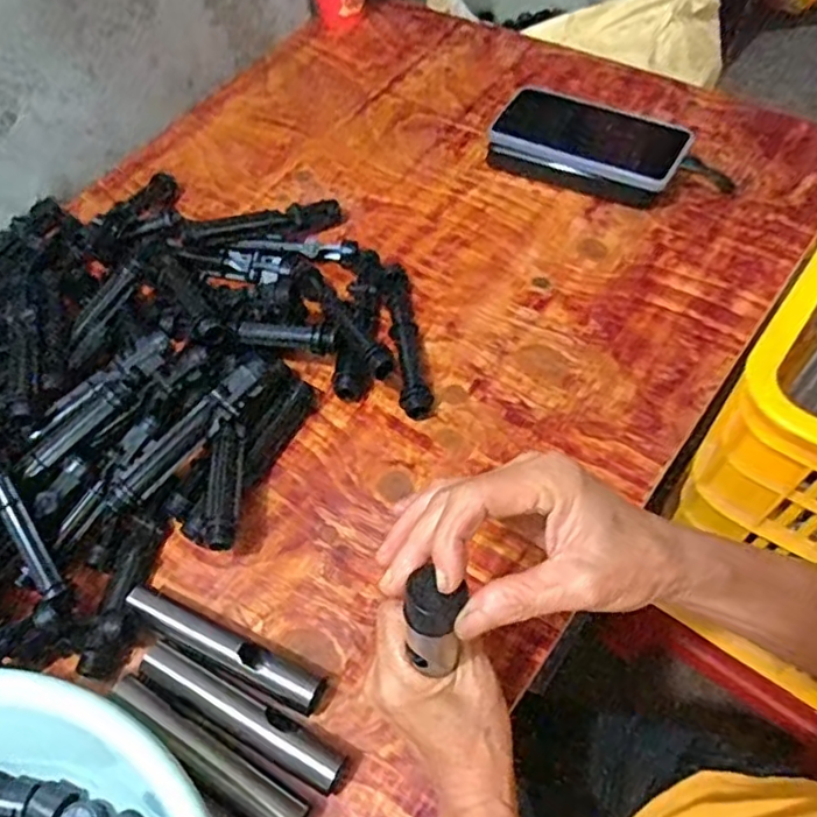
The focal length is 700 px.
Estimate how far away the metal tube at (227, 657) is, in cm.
44.4
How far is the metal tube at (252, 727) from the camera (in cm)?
42.4
